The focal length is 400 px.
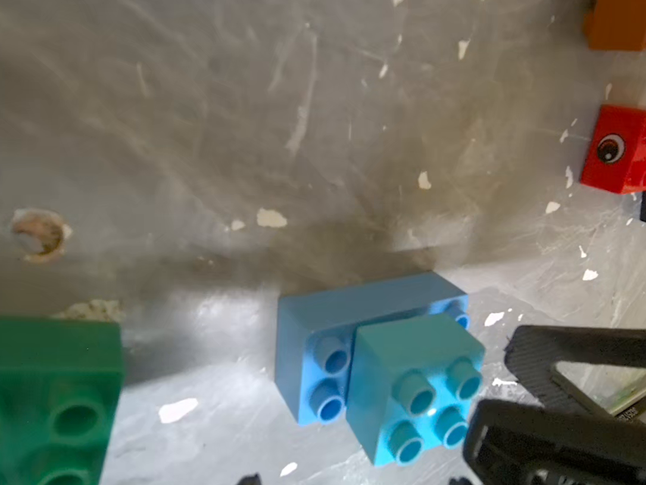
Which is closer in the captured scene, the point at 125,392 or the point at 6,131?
the point at 6,131

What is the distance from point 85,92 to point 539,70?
14.0cm

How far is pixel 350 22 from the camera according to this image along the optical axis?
10.4 cm

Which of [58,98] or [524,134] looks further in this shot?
[524,134]

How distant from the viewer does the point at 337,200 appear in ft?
0.39

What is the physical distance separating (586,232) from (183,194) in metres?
0.20

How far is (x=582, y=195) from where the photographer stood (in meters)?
0.18

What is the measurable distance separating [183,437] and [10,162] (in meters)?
0.08

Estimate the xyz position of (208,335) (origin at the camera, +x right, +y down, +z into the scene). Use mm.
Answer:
(-32, 25, 115)

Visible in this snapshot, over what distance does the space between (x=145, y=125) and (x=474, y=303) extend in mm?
141

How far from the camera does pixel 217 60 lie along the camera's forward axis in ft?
0.31

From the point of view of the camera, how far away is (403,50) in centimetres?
11.4

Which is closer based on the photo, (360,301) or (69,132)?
(69,132)

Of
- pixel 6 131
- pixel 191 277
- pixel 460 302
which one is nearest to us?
pixel 6 131

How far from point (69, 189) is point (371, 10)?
8.1 centimetres

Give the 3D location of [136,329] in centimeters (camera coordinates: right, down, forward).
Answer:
(-4.7, 2.1, 10.4)

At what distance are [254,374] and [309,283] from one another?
0.107 ft

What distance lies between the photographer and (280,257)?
117 millimetres

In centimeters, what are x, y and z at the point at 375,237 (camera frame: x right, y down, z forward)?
(1.8, -0.1, 13.2)

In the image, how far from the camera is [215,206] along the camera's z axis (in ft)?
0.34

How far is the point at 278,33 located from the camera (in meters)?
0.10

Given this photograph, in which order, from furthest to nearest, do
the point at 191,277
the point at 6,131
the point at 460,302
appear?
the point at 460,302 → the point at 191,277 → the point at 6,131

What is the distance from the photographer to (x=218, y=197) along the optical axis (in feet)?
0.34
